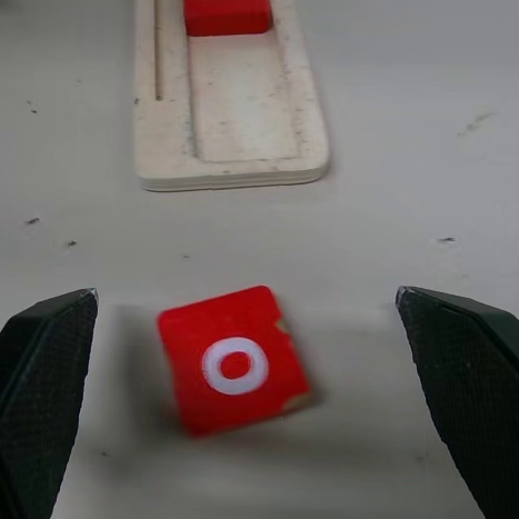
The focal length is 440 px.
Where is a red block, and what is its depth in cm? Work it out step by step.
Position in the image: (216, 12)
Edge pixels: (185, 13), (271, 13)
Apparent size = 271 - 185 = 86 px
Real size ≈ 3.0 cm
Depth = focal length · real size / apparent size = 440 · 3.0 / 86 = 15.3 cm
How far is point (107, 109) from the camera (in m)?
0.140
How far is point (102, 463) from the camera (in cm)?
9.3
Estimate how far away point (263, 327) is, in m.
0.104
